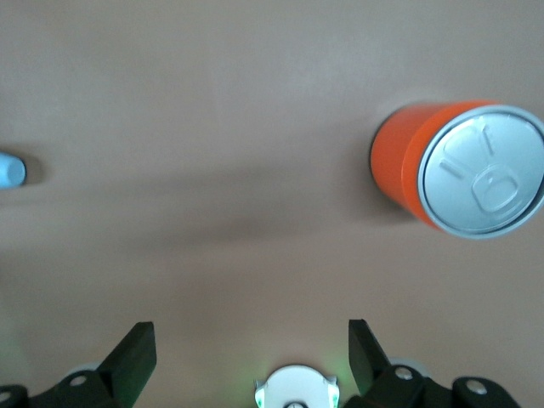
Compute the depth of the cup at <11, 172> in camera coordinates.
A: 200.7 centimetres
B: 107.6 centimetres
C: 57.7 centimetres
C

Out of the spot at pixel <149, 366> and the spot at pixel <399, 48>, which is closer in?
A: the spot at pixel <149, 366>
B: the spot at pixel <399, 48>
A

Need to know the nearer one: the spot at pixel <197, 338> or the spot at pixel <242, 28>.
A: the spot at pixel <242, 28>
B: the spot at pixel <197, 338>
A

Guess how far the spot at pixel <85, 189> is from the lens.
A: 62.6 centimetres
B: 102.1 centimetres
A

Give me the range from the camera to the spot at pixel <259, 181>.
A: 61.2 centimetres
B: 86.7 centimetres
A

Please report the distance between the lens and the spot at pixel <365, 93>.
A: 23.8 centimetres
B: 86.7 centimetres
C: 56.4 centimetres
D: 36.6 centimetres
C

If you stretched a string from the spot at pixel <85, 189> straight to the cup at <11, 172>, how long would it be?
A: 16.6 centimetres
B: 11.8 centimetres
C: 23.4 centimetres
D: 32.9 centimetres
B

